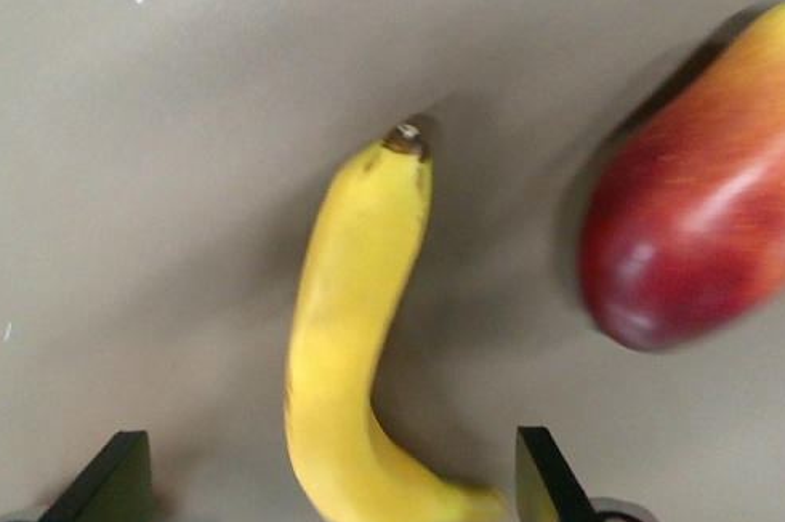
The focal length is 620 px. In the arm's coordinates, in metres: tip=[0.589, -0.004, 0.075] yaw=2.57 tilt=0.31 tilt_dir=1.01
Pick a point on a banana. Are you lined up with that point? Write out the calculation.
Banana: pixel (346, 353)
Where the gripper would land: (343, 334)
Offset right in the picture ≈ 0.001 m
Offset up in the picture ≈ -0.008 m
Picture right, in the arm's axes = (cos(yaw), sin(yaw)) = (cos(2.57), sin(2.57)) = (-0.841, 0.541)
Picture up, in the arm's axes = (-sin(yaw), cos(yaw)) = (-0.541, -0.841)
Move = offset right × picture right + offset up × picture up = 0.001 × (-0.841, 0.541) + (-0.008) × (-0.541, -0.841) = (0.003, 0.007) m
Goal = tip + move = (0.589, -0.004) + (0.003, 0.007) = (0.592, 0.003) m
Distance to move = √(0.003² + 0.007²) = 0.008 m
Lined up (within 0.02 m)? 0.008 < 0.02, so yes
